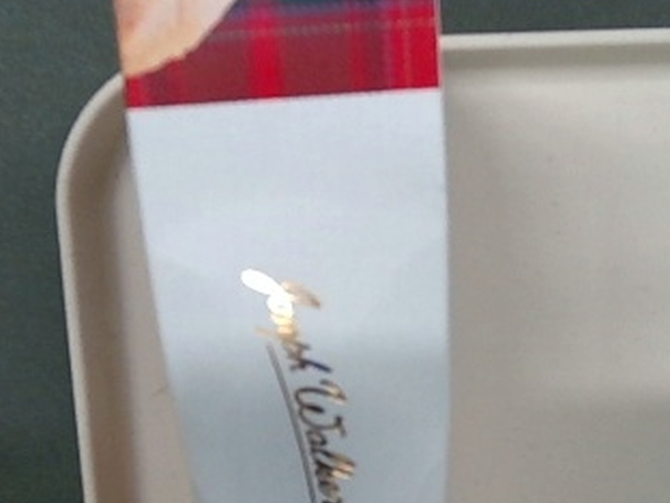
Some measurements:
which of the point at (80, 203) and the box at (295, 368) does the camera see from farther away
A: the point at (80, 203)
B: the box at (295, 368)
A: the point at (80, 203)

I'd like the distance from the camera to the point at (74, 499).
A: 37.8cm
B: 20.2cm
B: 20.2cm

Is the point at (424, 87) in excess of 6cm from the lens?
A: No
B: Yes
B: Yes

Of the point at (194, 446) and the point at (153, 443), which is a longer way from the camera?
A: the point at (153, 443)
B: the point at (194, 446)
A: the point at (153, 443)

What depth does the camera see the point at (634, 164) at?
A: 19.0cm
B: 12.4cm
A: 19.0cm

